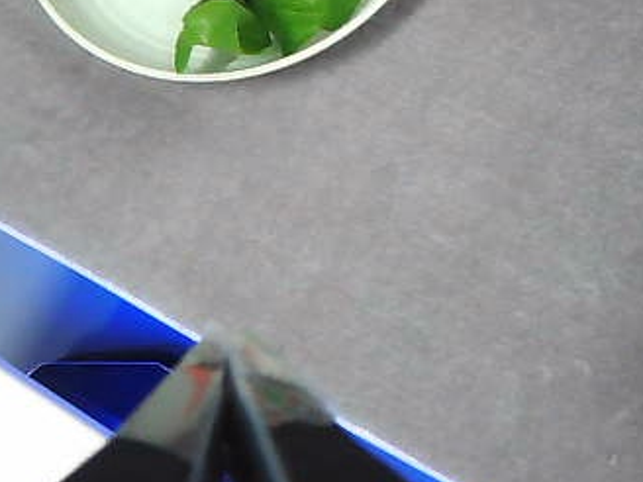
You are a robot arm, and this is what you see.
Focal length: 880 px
Input: How far away from the viewer does the spot at <640, 192> sit, in inches?
Output: Approx. 13.7 inches.
Input: How far away from the viewer does the spot at <187, 40> sit, in inches?
Output: Approx. 13.9 inches.
Input: How far away from the viewer does the spot at <81, 44> sit, in inches?
Output: Approx. 14.7 inches.
